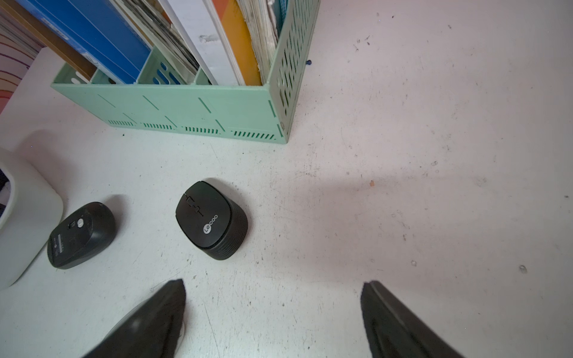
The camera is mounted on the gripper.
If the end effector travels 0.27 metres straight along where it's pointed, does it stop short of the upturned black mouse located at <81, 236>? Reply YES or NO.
NO
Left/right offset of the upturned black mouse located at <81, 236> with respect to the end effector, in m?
0.244 metres to the left, approximately.
